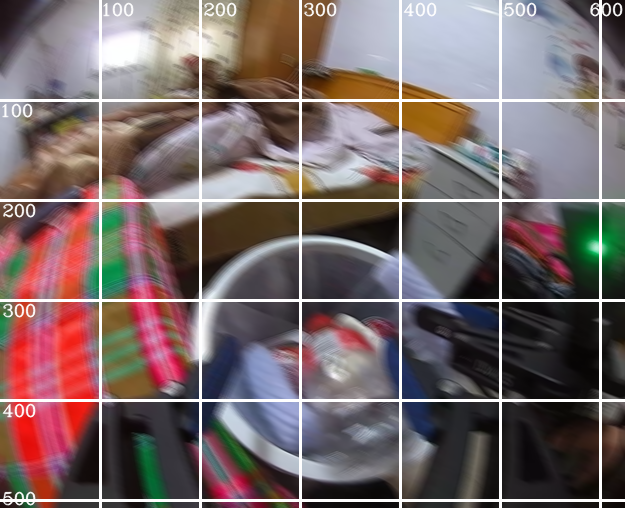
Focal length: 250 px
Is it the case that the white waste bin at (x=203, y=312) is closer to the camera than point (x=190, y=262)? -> Yes
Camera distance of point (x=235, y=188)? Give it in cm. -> 58.1
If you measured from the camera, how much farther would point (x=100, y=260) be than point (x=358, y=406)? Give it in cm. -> 5.6
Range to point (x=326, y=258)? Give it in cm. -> 28.5
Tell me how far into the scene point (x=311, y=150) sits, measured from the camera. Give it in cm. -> 83.0
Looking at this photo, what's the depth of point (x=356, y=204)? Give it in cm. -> 80.4
